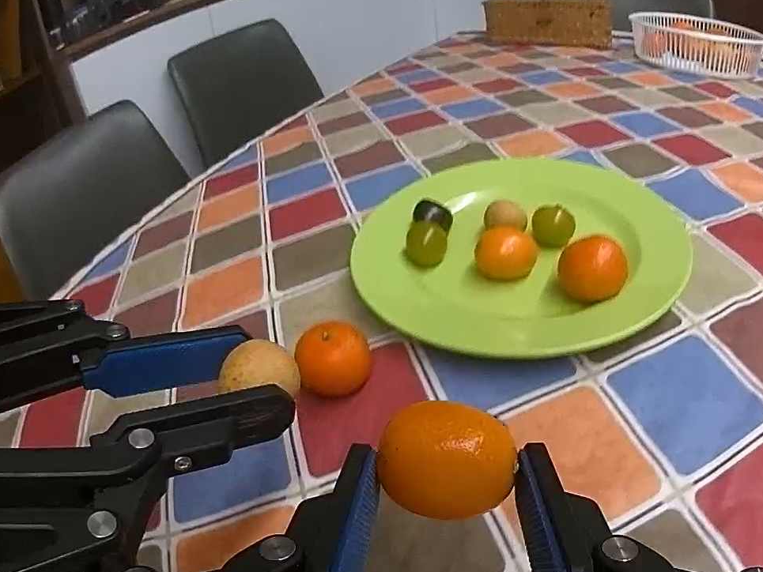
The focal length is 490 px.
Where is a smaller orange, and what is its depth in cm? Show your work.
Pixel: (331, 353)
Opposite edges: (322, 322), (344, 396)
Size in pixels = √((344 − 322)² + (396 − 322)²) = 77 px
True size ≈ 3.9 cm
Depth = focal length × true size ÷ size in pixels = 490 × 3.9 ÷ 77 = 24.8 cm
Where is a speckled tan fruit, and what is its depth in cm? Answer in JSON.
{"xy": [252, 364], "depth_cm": 14.1}
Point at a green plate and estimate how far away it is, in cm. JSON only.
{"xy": [450, 306], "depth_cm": 27.4}
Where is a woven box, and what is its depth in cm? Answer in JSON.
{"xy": [516, 18], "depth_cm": 82.0}
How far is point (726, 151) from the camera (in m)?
0.422
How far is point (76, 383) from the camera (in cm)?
12.5
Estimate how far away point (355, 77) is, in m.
1.439
